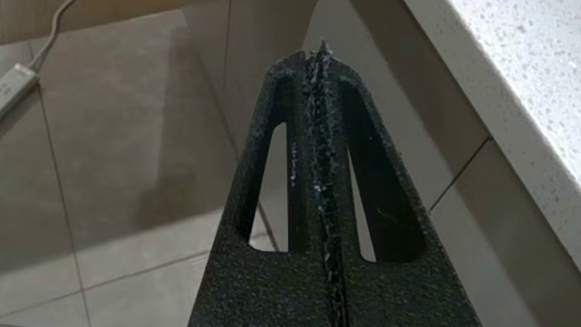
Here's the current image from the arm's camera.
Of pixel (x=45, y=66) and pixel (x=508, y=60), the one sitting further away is pixel (x=45, y=66).
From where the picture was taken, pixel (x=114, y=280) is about 43.7 inches away.
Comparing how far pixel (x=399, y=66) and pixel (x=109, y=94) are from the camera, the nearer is pixel (x=399, y=66).
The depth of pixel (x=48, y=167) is 46.9 inches.
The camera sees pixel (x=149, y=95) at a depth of 51.5 inches.
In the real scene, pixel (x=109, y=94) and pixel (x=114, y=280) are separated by 16.3 inches, point to point.
